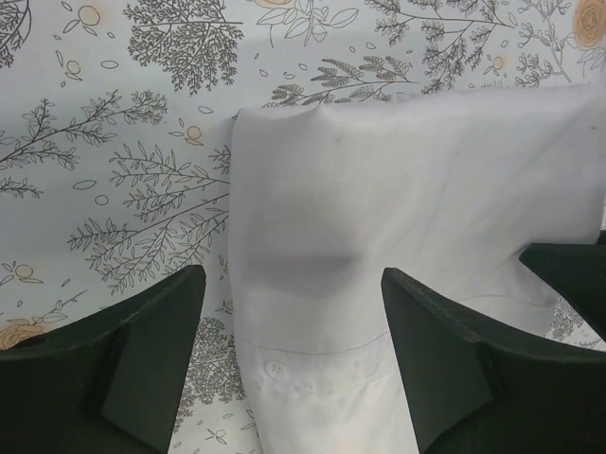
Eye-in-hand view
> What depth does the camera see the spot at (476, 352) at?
7.3 cm
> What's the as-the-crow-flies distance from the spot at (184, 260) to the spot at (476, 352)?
18.3 cm
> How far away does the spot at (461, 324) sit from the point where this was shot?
8.7 cm
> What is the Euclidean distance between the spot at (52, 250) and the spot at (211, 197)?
8.9 cm
